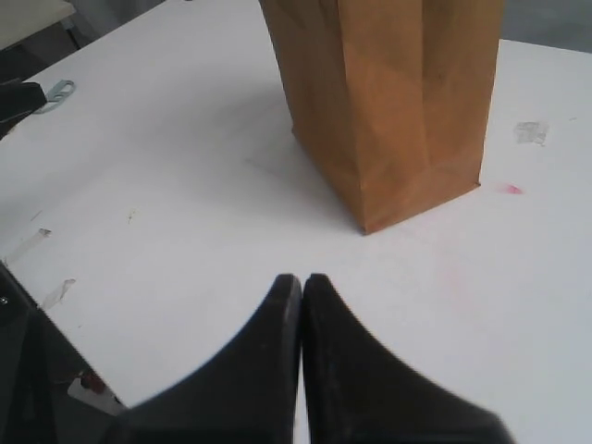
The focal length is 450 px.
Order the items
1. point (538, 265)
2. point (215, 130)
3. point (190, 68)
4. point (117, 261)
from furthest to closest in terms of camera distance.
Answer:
point (190, 68), point (215, 130), point (117, 261), point (538, 265)

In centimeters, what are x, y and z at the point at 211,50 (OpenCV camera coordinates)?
(-16.2, -29.5, 88.5)

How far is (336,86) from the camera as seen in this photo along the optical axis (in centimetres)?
38.4

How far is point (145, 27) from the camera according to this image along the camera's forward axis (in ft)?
3.394

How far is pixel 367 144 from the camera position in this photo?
408mm

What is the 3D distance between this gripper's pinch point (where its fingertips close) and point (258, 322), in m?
0.034

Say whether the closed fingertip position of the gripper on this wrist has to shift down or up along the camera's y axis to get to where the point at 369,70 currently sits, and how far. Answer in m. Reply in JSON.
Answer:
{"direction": "up", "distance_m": 0.138}

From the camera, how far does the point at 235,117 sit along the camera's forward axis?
2.328 ft

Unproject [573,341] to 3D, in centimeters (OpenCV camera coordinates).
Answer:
(22.9, 11.4, 37.7)

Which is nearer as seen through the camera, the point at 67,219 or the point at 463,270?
the point at 463,270

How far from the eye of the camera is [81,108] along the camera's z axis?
32.79 inches

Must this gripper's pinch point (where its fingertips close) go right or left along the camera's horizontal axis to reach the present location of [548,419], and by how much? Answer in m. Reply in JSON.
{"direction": "right", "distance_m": 0.188}

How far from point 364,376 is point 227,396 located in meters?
0.021

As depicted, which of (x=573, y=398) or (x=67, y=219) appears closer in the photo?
(x=573, y=398)

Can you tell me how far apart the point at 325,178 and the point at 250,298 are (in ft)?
0.598

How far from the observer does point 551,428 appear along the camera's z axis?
33.8 centimetres

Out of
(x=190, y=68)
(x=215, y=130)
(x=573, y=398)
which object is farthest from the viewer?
(x=190, y=68)

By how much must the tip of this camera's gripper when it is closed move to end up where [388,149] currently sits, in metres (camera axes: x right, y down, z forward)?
(0.085, -0.083, 0.298)

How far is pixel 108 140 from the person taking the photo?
0.740 metres

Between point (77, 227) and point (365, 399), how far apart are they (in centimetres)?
62.2

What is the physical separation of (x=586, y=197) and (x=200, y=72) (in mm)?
637

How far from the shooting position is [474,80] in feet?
1.329

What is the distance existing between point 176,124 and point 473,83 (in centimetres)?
47.6

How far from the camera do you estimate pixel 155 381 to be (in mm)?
430

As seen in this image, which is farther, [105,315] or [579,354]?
[105,315]

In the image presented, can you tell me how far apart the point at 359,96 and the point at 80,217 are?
434mm

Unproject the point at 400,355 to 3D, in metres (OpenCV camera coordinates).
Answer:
(0.092, 0.133, 0.399)
